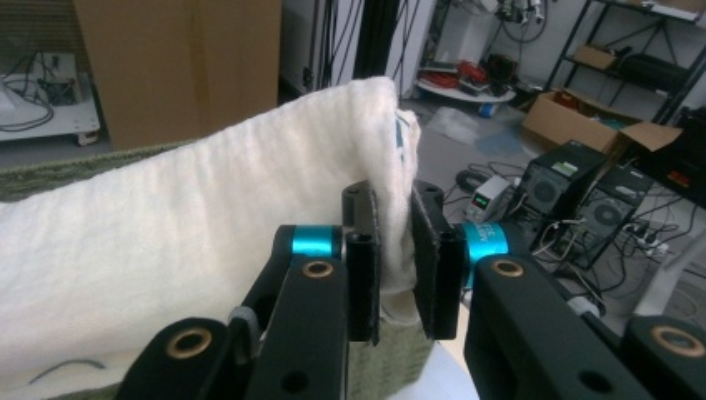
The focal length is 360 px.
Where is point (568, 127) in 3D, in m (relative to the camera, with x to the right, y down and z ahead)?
(1.272, -0.423, 2.118)

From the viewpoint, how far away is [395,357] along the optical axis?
10.07 inches

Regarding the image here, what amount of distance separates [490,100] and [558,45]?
0.712 metres

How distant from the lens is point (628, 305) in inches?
53.10

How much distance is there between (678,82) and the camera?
2087 millimetres

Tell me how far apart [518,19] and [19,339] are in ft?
10.035

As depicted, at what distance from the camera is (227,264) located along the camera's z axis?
0.446ft

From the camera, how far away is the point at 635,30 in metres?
2.396

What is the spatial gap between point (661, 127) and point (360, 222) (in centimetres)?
270.6

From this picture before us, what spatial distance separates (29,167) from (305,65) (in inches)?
78.39

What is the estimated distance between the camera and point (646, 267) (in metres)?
1.540

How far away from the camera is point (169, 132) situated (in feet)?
5.540

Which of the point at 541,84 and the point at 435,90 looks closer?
the point at 435,90

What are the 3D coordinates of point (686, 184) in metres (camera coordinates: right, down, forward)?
(1.932, -0.088, 2.077)

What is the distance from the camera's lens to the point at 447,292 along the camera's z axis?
0.079 m

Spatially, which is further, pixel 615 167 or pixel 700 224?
pixel 700 224

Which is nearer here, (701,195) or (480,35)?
(701,195)

